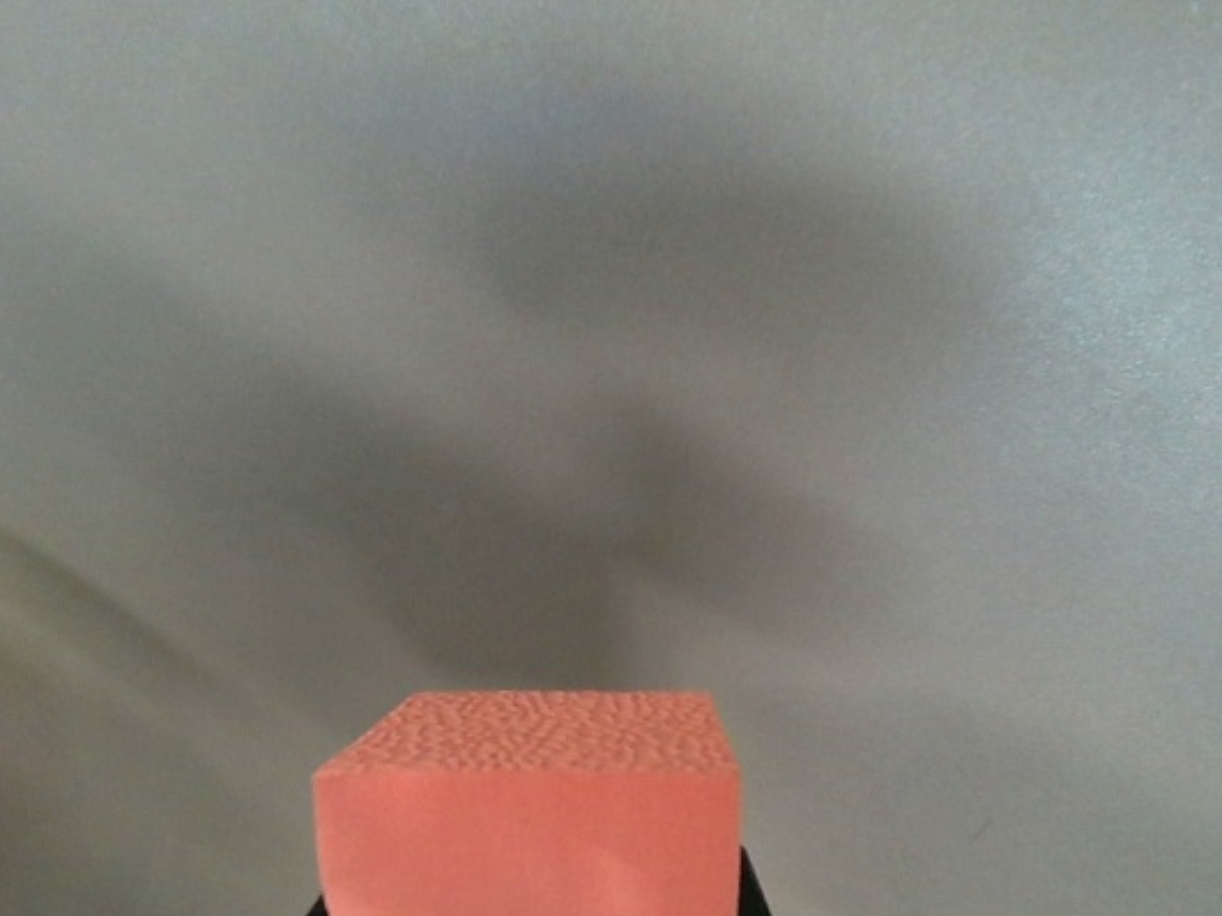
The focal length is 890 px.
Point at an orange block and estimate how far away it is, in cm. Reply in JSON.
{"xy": [528, 852], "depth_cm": 12.0}
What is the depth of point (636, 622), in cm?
26.5
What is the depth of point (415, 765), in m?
0.123
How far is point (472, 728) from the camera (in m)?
0.147
